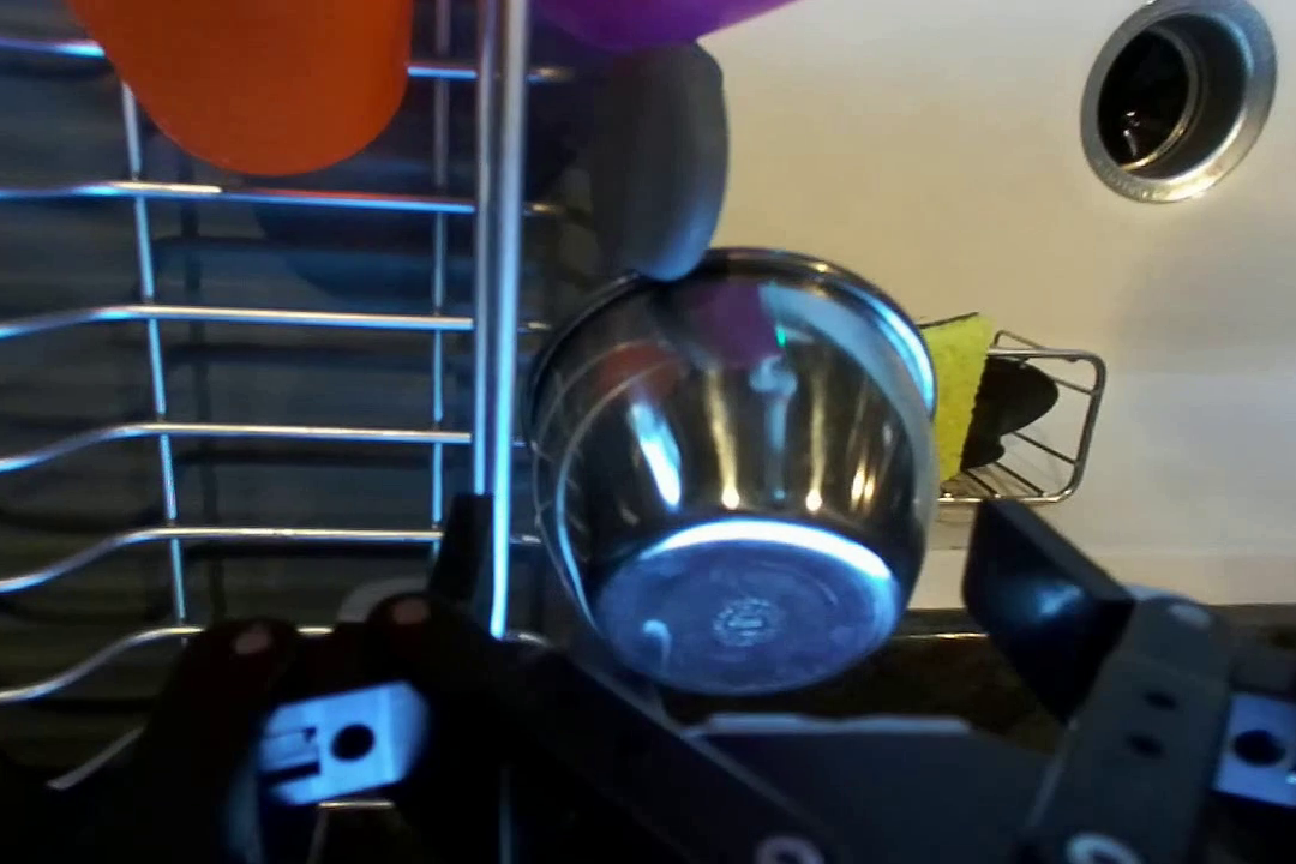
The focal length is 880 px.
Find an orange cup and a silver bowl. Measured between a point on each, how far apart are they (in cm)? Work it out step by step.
Orange cup: at (264, 79), depth ≈ 16.2 cm
Silver bowl: at (729, 403), depth ≈ 15.7 cm
Difference in the image plane ≈ 10.3 cm
Depth difference = 16.2 - 15.7 = 0.5 cm
Total distance = √(difference in the image plane² + depth difference²) = √(10.3² + 0.5²) = 10.3 cm
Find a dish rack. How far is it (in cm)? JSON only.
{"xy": [52, 388], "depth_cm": 24.7}
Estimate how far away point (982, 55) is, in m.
0.481
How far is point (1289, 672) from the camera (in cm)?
11.1
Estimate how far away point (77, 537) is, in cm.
26.2
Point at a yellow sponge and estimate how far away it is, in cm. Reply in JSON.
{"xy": [958, 337], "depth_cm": 35.2}
